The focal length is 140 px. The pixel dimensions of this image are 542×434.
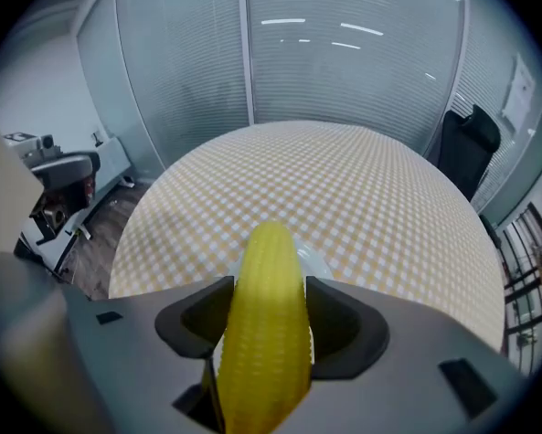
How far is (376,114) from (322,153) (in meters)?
0.55

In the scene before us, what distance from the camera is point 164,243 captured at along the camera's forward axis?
0.597 feet

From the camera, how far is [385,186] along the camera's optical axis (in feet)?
0.80

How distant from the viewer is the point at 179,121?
78.4 cm

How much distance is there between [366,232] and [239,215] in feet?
0.64

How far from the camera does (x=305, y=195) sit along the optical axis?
9.16 inches

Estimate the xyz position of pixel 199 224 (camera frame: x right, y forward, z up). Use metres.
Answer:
(-0.112, 0.203, -0.012)

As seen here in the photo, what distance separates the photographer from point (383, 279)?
13.9 centimetres

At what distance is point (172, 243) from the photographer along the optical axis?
0.599 feet

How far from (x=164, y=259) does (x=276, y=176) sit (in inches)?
9.44

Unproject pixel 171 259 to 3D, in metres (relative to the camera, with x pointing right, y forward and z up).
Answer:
(-0.140, 0.166, -0.062)

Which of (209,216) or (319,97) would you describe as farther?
(319,97)

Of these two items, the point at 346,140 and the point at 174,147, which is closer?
the point at 346,140

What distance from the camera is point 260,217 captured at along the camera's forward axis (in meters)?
0.21

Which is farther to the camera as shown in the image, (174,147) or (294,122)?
(174,147)

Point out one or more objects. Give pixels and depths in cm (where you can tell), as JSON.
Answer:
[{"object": "white plate", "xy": [317, 266]}, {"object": "yellow corn cob", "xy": [266, 324], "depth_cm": 7.8}, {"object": "black chair", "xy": [469, 142]}]

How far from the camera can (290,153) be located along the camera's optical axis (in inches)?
12.92

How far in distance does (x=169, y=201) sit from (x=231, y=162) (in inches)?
6.63
